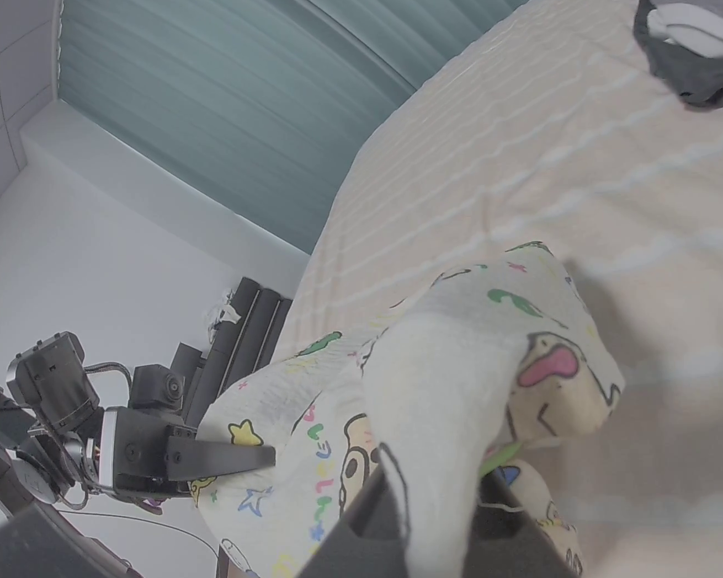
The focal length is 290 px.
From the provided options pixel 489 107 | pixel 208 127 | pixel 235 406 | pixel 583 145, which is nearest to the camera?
pixel 235 406

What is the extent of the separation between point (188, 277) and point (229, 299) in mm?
348

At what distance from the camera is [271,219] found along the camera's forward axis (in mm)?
2299

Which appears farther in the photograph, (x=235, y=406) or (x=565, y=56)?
(x=565, y=56)

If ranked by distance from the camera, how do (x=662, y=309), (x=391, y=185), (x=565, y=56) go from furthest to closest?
(x=391, y=185) > (x=565, y=56) > (x=662, y=309)

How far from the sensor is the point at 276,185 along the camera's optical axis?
1.984 meters

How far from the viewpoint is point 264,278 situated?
2317 millimetres

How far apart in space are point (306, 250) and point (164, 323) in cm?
127.5

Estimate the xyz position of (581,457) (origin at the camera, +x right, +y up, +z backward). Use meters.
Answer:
(0.119, -0.099, -0.116)

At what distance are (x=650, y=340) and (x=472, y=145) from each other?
0.387 meters

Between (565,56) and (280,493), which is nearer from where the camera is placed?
(280,493)

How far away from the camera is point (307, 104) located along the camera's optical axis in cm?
142.6

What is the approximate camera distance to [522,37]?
1.468 feet

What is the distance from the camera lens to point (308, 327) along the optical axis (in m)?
0.636

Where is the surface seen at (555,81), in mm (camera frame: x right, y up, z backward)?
(256, 295, -280)

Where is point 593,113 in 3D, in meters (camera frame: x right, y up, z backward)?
(0.232, 0.186, -0.202)

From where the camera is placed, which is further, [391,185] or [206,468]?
[391,185]

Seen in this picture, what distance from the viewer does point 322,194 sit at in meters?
1.989

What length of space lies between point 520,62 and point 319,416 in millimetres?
641

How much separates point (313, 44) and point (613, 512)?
5.584 ft

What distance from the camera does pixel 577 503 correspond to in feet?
0.345

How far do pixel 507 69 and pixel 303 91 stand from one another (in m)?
1.273

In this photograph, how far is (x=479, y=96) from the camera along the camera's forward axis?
46.9cm
